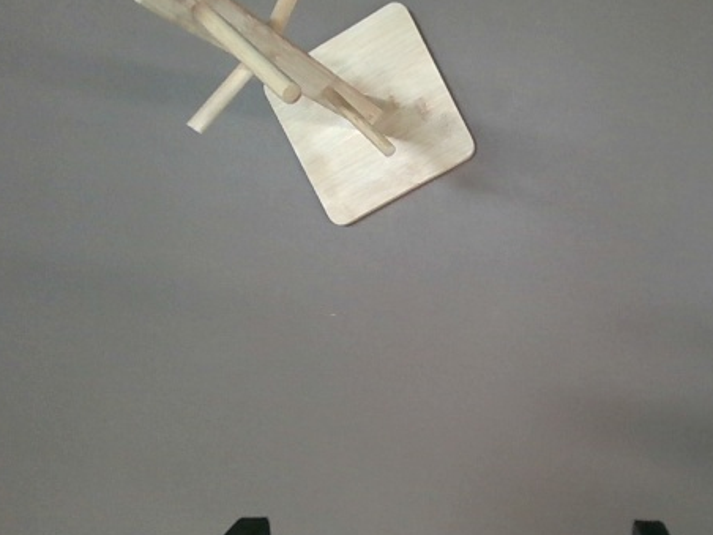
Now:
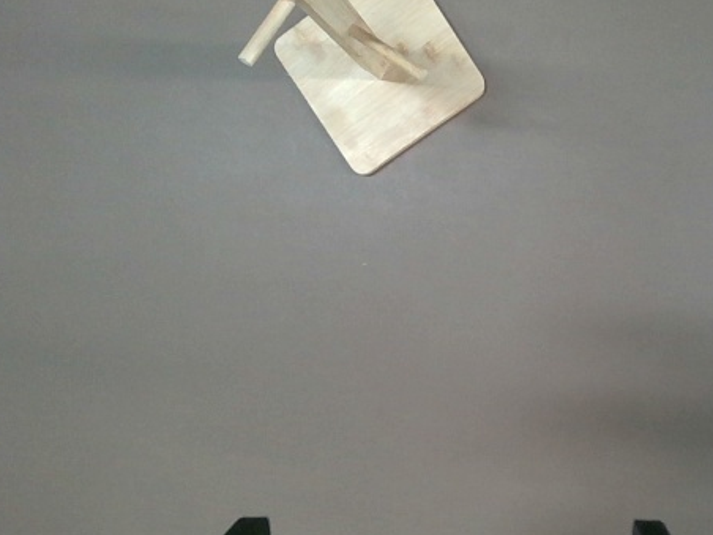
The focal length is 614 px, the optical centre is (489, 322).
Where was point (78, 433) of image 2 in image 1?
[31, 447]
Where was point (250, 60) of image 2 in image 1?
[198, 128]
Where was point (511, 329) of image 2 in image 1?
[475, 400]
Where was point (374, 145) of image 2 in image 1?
[354, 197]
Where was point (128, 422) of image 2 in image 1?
[81, 443]
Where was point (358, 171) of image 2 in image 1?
[336, 221]
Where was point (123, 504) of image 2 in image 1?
[68, 524]
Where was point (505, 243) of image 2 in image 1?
[478, 313]
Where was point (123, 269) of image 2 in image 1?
[92, 290]
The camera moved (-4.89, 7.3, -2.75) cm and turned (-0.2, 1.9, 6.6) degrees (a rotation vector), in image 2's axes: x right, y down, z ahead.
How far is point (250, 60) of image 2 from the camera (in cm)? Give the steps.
Same point in image 1: (198, 128)
Lens distortion: small
Without the rotation = (198, 128) rotated by (0.2, -1.9, -6.6) degrees = (151, 159)
Disparity in x = 151 - 250 = -99 px
Pixels from centre = 151 - 489 = -338 px
Depth = (focal length * move right - pixels from centre * move ahead) / disparity = (614 * (-4.89) - (-338) * (-2.75)) / (-99) = (-3002.46 - 929.5) / (-99) = -3931.96 / (-99) = 39.7 cm
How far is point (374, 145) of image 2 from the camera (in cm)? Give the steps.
Same point in image 1: (354, 197)
Lens distortion: small
Without the rotation = (354, 197) rotated by (0.2, -1.9, -6.6) degrees = (319, 211)
Disparity in y = 211 - 145 = 66 px
Pixels from centre = 211 - 322 = -111 px
Depth = (focal length * move down - pixels from centre * move ahead) / disparity = (614 * 7.3 - (-111) * (-2.75)) / 66 = (4482.2 - 305.25) / 66 = 4176.95 / 66 = 63.3 cm
